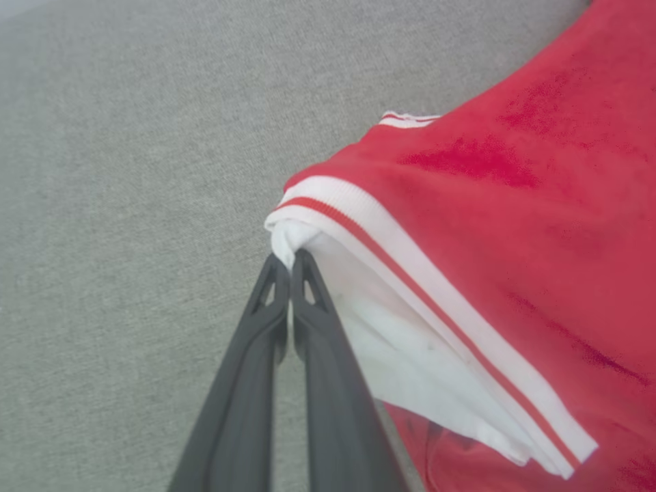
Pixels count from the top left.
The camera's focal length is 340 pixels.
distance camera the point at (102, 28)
0.228m
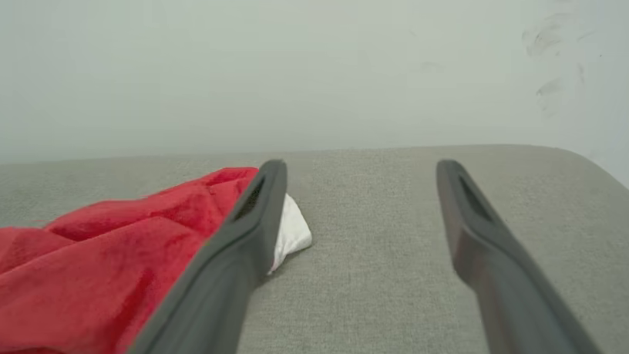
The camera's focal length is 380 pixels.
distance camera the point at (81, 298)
0.252m
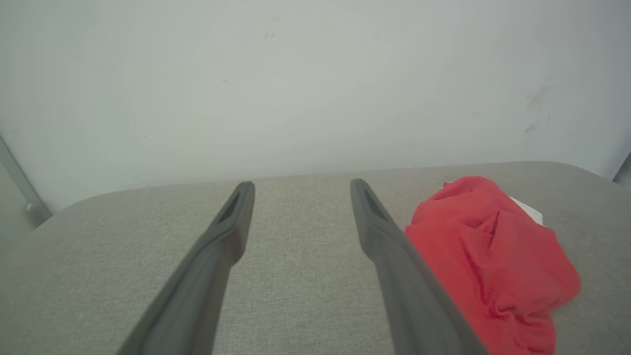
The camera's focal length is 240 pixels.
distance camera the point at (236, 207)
0.087m
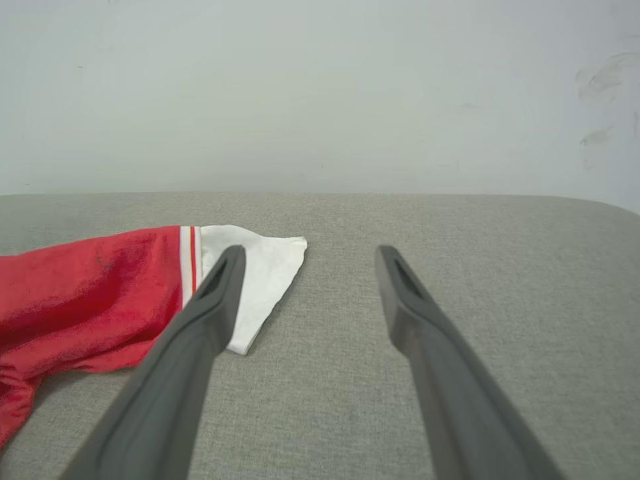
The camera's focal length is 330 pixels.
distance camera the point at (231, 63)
0.505m
